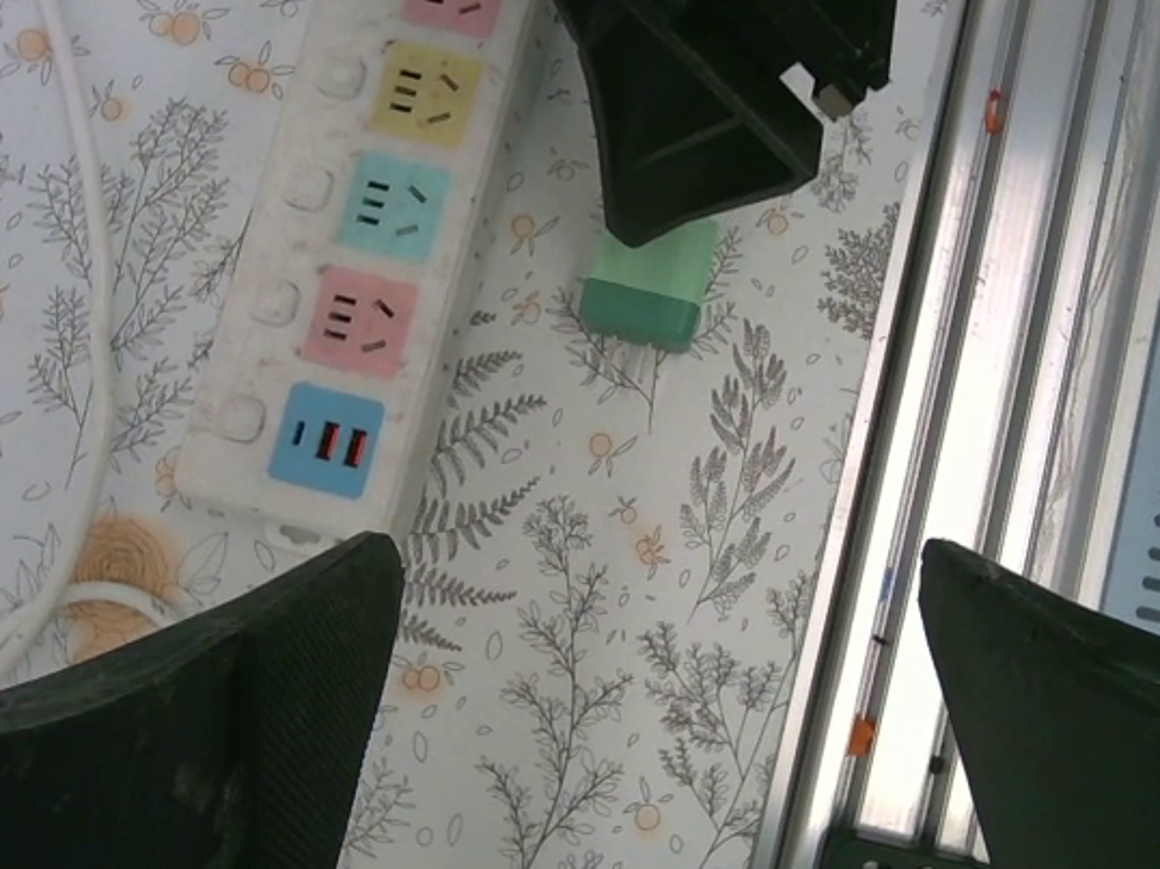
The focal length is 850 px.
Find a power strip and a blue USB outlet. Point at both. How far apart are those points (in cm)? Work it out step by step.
Power strip: pixel (324, 382), depth ≈ 28.8 cm
Blue USB outlet: pixel (328, 430), depth ≈ 28.6 cm
Offset across the image ≈ 1.6 cm
Depth offset = 28.8 - 28.6 = 0.2 cm
Total distance = √(offset across the image² + depth offset²) = √(1.6² + 0.2²) = 1.6 cm
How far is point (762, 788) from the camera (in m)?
0.305
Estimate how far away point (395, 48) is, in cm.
29.7
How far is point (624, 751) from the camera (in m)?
0.306
